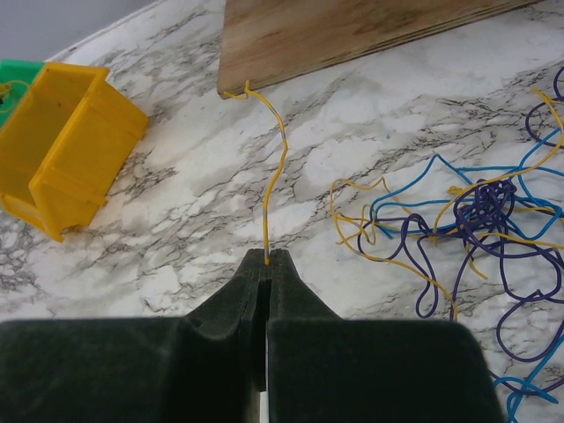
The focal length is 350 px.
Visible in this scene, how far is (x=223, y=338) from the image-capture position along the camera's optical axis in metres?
0.041

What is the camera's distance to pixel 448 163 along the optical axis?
0.255 m

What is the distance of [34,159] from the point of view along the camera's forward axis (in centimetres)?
40.9

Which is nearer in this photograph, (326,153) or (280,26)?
(326,153)

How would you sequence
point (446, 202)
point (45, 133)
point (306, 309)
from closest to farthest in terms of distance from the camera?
point (306, 309) < point (446, 202) < point (45, 133)

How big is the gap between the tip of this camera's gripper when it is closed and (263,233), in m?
0.145

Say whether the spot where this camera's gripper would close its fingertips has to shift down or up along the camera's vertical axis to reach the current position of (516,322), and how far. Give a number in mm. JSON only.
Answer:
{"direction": "down", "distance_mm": 45}

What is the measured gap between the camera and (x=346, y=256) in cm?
25.8

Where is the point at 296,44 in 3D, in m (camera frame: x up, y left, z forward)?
(0.172, -0.012, 0.351)

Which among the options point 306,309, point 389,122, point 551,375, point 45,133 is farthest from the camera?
point 45,133

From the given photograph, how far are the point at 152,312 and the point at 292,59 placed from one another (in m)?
0.275

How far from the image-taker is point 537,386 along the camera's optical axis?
18.7cm

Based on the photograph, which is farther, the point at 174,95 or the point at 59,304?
the point at 174,95

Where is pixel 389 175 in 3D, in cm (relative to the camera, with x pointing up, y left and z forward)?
(2.9, -8.2, 27.0)

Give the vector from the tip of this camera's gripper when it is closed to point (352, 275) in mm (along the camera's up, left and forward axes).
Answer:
(-25, -55, 102)

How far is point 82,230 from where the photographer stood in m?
0.387

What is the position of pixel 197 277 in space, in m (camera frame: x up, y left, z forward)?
(-0.056, 0.076, 0.302)

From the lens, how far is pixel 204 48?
1.421 feet

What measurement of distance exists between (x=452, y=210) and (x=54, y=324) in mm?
250

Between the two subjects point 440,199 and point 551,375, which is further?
point 440,199

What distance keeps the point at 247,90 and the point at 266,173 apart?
4.20 inches

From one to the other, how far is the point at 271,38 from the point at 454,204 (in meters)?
0.261

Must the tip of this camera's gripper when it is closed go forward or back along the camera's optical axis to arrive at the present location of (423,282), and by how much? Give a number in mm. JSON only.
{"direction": "forward", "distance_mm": 81}

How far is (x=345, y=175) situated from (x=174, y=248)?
0.171 meters

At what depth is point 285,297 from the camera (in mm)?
91

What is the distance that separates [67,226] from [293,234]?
24.9 centimetres

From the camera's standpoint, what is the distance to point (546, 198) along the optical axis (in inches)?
8.67
